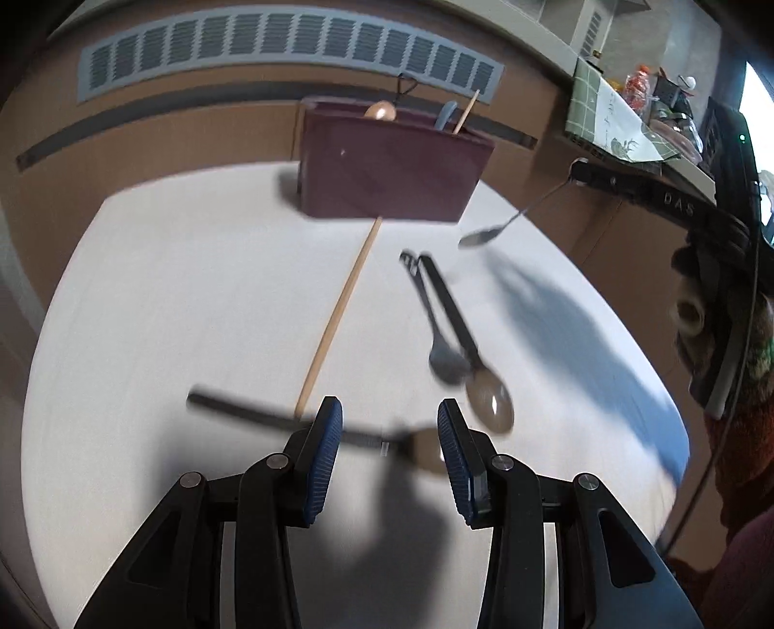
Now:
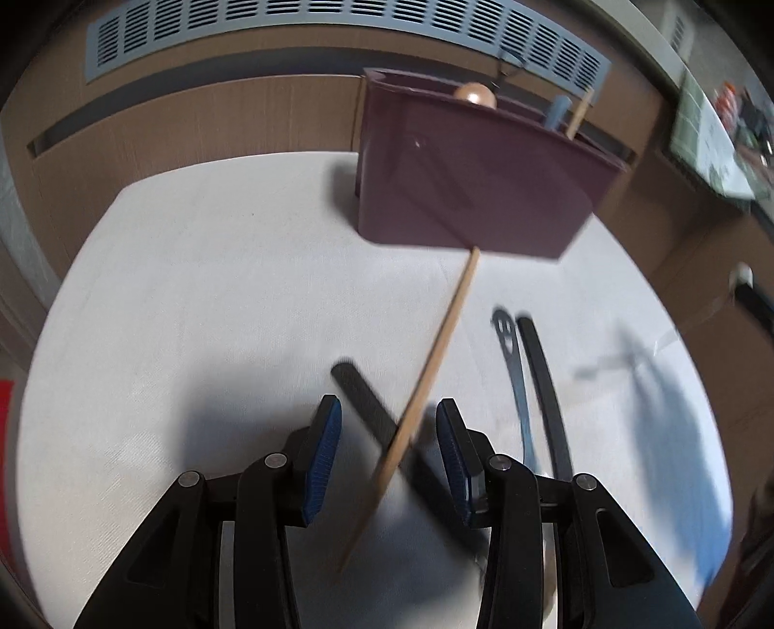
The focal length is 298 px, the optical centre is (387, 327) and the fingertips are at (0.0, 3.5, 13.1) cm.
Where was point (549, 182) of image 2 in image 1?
[436, 166]
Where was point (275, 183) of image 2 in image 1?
[238, 185]
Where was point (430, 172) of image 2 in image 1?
[350, 168]
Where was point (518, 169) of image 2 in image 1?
[411, 159]
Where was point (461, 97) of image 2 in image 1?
[370, 115]
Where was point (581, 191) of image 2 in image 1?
[463, 169]
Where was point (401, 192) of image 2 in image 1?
[331, 182]
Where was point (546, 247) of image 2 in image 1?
[443, 213]
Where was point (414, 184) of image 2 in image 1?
[339, 177]
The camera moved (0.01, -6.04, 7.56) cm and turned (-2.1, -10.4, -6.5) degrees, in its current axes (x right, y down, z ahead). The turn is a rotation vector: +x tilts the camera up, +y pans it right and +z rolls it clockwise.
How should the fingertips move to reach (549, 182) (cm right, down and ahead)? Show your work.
In image 1: (436, 166)
Lens distortion: too large to triangulate
Estimated depth: about 15.9 cm
Right of the camera: about 10.7 cm
Down from the camera: about -9.6 cm
From the fingertips = (right, down, depth) - fingertips = (10.7, -9.6, 15.9) - (0.0, 3.5, 13.1) = (10.7, -13.1, 2.8) cm
Is that point where the fingertips would close? no
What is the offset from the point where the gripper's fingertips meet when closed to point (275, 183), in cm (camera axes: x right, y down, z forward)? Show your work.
In image 1: (238, 185)
Lens distortion: too large to triangulate
Estimated depth: about 22.3 cm
Right of the camera: about -9.8 cm
Down from the camera: about -12.5 cm
From the fingertips = (right, down, depth) - fingertips = (-9.8, -12.5, 22.3) - (0.0, 3.5, 13.1) = (-9.8, -16.0, 9.2) cm
Is that point where the fingertips would close? no
